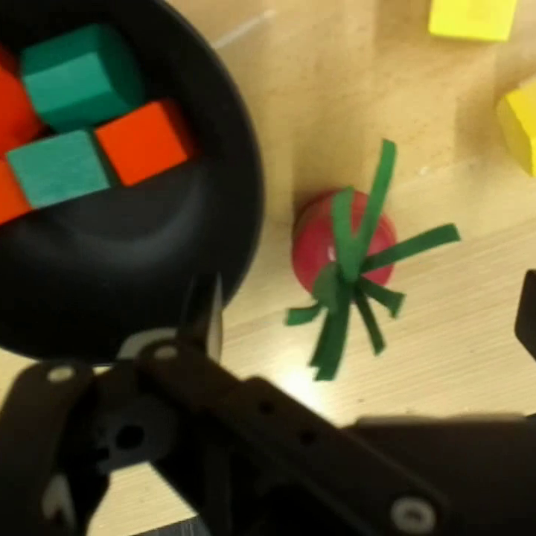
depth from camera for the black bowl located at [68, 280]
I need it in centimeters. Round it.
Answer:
Approx. 30 centimeters.
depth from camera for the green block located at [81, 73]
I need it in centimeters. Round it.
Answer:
Approx. 22 centimeters.
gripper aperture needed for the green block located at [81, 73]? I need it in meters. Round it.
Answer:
Approx. 0.05 meters.
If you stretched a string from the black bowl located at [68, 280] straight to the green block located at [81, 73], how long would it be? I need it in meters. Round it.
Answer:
Approx. 0.12 meters.
